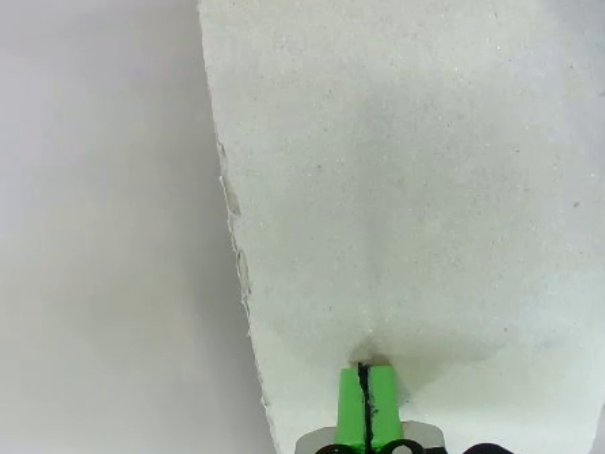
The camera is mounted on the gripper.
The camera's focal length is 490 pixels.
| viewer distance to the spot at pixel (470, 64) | 109 mm |
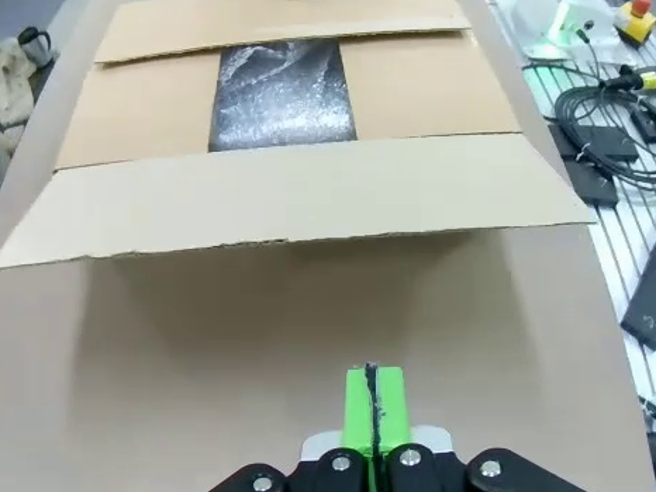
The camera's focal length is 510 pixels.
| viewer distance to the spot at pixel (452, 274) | 415 mm |
